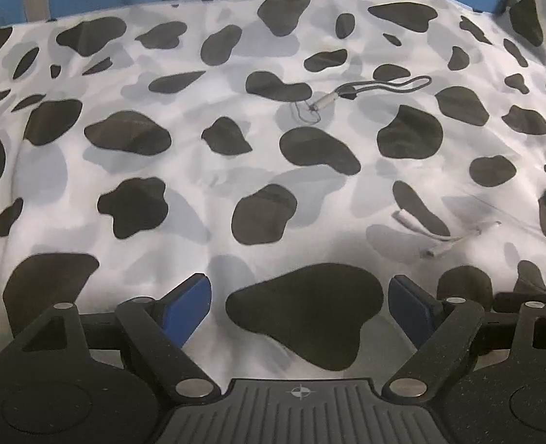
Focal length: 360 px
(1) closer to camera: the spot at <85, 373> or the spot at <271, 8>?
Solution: the spot at <85, 373>
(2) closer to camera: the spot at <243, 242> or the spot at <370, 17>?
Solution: the spot at <243, 242>
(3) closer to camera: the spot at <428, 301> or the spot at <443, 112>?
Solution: the spot at <428, 301>
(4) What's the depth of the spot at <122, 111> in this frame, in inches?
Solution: ~12.6 in
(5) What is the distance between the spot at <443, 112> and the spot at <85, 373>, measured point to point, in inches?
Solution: ~15.7 in
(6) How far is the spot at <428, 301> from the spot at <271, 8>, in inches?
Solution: ~18.4 in
